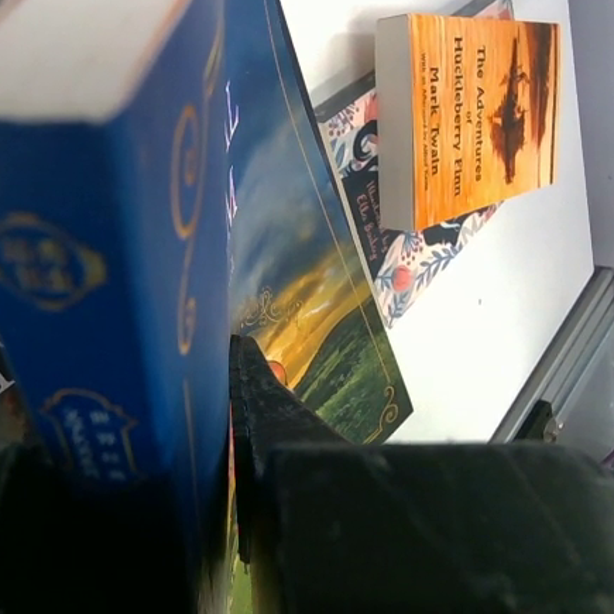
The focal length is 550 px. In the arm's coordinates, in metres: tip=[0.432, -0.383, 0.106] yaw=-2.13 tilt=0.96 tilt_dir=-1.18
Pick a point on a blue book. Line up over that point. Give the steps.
Blue book: at (65, 133)
Spot straight below the gripper: (77, 297)
Gap right in the picture ~ -0.072 m
Gap up in the picture ~ 0.045 m
Picture right, in the arm's axes = (cos(yaw), sin(yaw)) = (cos(-2.13), sin(-2.13)) = (-0.531, -0.848)
Picture up, in the arm's axes = (-sin(yaw), cos(yaw)) = (0.848, -0.531)
Move = gap right * picture right + gap up * picture up = -0.072 * (-0.531, -0.848) + 0.045 * (0.848, -0.531) = (0.076, 0.037) m
Goal = tip + move = (0.432, -0.383) + (0.076, 0.037) = (0.508, -0.346) m
Distance to move = sqrt(0.076**2 + 0.037**2) = 0.085 m
Lined up already (within 0.02 m)? 0.085 >= 0.02, so no
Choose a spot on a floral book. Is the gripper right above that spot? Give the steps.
Floral book: at (404, 260)
Spot straight below the gripper: (77, 297)
Gap right in the picture ~ 0.190 m
Gap up in the picture ~ 0.001 m
Picture right, in the arm's axes = (cos(yaw), sin(yaw)) = (cos(-2.13), sin(-2.13)) = (-0.531, -0.848)
Picture up, in the arm's axes = (-sin(yaw), cos(yaw)) = (0.848, -0.531)
Move = gap right * picture right + gap up * picture up = 0.190 * (-0.531, -0.848) + 0.001 * (0.848, -0.531) = (-0.100, -0.162) m
Goal = tip + move = (0.432, -0.383) + (-0.100, -0.162) = (0.332, -0.545) m
Distance to move = sqrt((-0.100)**2 + (-0.162)**2) = 0.190 m
Lined up (within 0.02 m)? 0.190 >= 0.02, so no
